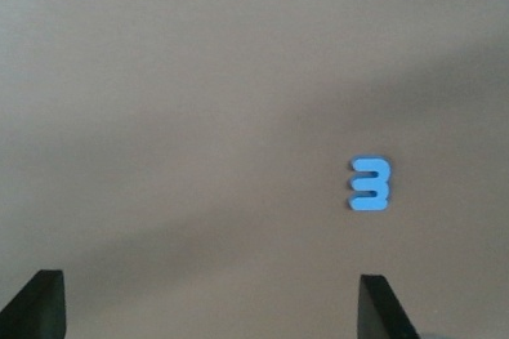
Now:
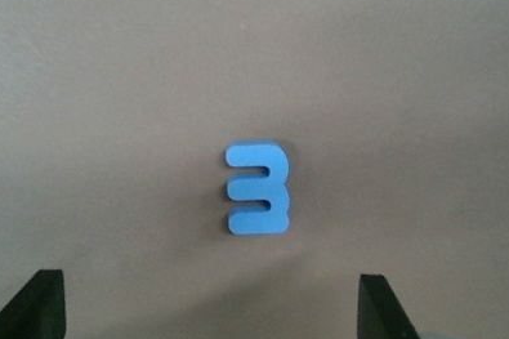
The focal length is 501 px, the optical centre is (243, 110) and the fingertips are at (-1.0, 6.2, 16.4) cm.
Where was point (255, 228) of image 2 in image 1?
[366, 206]
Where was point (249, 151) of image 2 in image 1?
[366, 162]
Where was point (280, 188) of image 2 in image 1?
[383, 184]
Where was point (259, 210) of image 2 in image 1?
[369, 196]
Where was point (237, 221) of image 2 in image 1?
[356, 202]
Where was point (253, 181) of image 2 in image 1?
[367, 179]
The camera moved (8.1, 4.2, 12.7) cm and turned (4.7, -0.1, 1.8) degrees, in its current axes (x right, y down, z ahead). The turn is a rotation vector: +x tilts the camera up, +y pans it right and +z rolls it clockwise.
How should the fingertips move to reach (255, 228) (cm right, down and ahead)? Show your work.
Match in image 1: (366, 206)
Lens distortion: small
Without the rotation = (366, 206) rotated by (-4.7, 0.1, -1.8) degrees = (373, 245)
Parallax in x = 373 - 255 = 118 px
Pixels from centre = 373 - 243 = 130 px
Depth = (focal length * move right - pixels from centre * move ahead) / parallax = (501 * 8.1 - 130 * 12.7) / 118 = (4058.1 - 1651) / 118 = 2407.1 / 118 = 20.4 cm
Right of the camera = (x - centre x) * depth / focal length = (255 - 243) * 20.4 / 501 = 0.5 cm
Down from the camera = (y - centre y) * depth / focal length = (228 - 110) * 20.4 / 501 = 4.8 cm
Offset = (right, down, depth) - fingertips = (0.5, 4.8, 20.4) - (-1.0, 6.2, 16.4) = (1.5, -1.4, 4.0) cm
Would closing now pinch that exact spot? no
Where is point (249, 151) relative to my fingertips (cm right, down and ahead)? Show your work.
Match in image 1: (366, 162)
Lens distortion: small
Without the rotation = (366, 162) rotated by (-4.7, 0.1, -1.8) degrees = (371, 200)
Parallax in x = 371 - 249 = 122 px
Pixels from centre = 371 - 243 = 128 px
Depth = (focal length * move right - pixels from centre * move ahead) / parallax = (501 * 8.1 - 128 * 12.7) / 122 = (4058.1 - 1625.6) / 122 = 2432.5 / 122 = 19.9 cm
Right of the camera = (x - centre x) * depth / focal length = (249 - 243) * 19.9 / 501 = 0.2 cm
Down from the camera = (y - centre y) * depth / focal length = (151 - 110) * 19.9 / 501 = 1.6 cm
Offset = (right, down, depth) - fingertips = (0.2, 1.6, 19.9) - (-1.0, 6.2, 16.4) = (1.2, -4.6, 3.5) cm
Would closing now pinch that exact spot? no
